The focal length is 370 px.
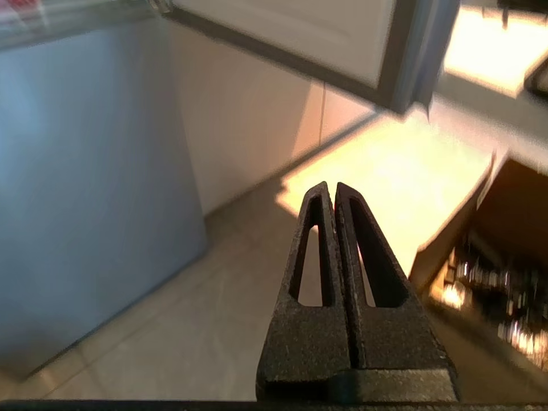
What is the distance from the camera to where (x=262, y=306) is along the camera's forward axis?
3.818ft

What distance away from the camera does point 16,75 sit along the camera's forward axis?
0.62 metres

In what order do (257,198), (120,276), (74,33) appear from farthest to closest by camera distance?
(257,198) → (120,276) → (74,33)

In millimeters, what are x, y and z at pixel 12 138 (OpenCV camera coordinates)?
(-450, -116, 665)

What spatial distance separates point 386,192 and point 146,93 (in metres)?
1.08

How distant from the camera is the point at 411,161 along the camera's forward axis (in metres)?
1.69

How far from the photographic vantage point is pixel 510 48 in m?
0.49

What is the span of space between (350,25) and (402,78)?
85mm

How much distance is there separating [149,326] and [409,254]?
0.90 metres

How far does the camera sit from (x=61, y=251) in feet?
2.76

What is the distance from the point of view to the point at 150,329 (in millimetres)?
1124

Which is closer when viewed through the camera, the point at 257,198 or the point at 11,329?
the point at 11,329

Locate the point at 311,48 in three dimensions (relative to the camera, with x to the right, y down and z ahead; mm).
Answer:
(48, -201, 467)

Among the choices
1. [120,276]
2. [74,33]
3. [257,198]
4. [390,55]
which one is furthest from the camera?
[257,198]

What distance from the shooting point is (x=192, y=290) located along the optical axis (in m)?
1.22

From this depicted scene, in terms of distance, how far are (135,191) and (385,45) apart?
68.9 cm

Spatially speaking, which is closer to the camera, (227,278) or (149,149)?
(149,149)

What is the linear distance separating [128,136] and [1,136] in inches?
8.74

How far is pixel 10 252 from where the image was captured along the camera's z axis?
0.76m

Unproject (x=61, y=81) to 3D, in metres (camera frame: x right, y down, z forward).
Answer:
(-0.374, -0.218, 0.674)

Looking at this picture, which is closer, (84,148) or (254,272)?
(84,148)

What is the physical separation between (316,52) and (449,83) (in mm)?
175

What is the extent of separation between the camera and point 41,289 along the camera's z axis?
0.85 metres
